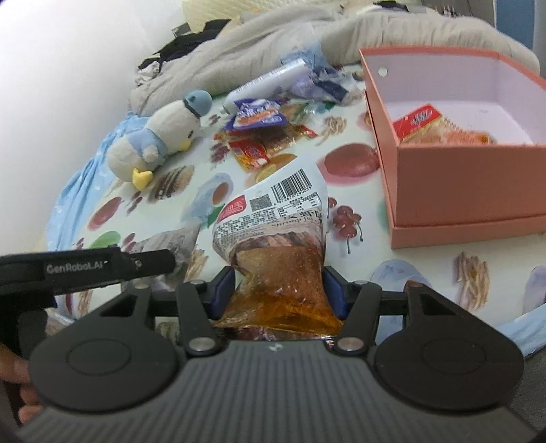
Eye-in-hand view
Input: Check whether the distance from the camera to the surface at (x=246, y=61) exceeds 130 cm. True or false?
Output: False.
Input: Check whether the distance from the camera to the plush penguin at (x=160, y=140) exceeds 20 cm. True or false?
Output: True.
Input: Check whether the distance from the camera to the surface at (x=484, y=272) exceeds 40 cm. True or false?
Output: False.
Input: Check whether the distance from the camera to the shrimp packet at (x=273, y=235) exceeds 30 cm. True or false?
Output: False.
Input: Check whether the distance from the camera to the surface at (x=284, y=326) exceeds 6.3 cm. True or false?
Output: True.
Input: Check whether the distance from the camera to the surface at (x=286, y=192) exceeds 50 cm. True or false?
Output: False.
